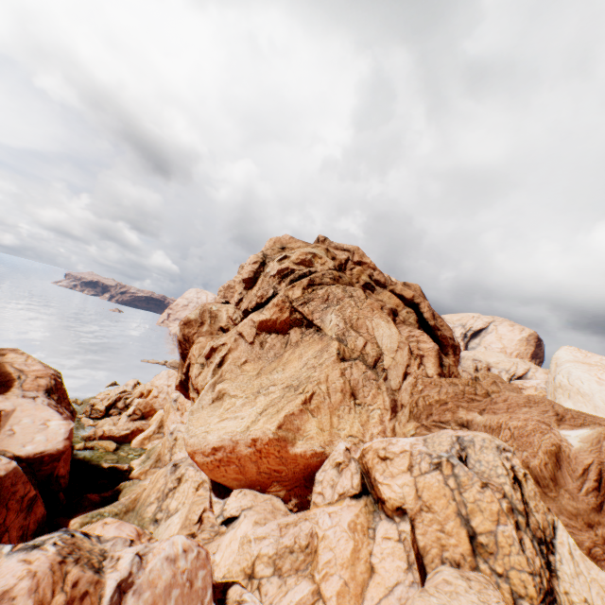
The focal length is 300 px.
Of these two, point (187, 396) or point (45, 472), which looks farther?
point (187, 396)

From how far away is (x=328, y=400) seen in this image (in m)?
24.8

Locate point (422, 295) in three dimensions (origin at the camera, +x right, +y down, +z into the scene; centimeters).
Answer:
(1869, -111, 4728)

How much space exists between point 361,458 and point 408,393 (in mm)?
9941

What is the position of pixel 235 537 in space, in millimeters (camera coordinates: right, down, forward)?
(-4162, 14670, 18891)

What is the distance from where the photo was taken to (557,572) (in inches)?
633

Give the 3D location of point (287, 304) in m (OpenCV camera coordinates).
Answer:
(-1.46, 0.24, 30.12)

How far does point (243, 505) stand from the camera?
21.1 meters

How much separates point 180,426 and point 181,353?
12.2 metres

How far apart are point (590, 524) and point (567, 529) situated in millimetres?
1201

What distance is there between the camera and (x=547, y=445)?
19.0 m

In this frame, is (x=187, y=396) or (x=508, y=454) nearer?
(x=508, y=454)

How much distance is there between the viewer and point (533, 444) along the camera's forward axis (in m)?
19.4

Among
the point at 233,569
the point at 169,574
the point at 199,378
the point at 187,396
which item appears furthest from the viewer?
the point at 187,396

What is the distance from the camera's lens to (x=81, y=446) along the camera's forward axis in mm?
42531

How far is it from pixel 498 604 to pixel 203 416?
67.8ft

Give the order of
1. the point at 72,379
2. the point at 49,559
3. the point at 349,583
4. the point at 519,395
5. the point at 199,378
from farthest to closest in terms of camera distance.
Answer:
the point at 72,379, the point at 199,378, the point at 519,395, the point at 349,583, the point at 49,559

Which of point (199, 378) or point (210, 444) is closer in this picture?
point (210, 444)

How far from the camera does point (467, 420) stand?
23.2 m

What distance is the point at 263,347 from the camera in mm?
29391

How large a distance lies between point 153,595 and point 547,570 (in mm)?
19608

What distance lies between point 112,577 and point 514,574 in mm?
18506

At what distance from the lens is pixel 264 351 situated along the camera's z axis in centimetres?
2917
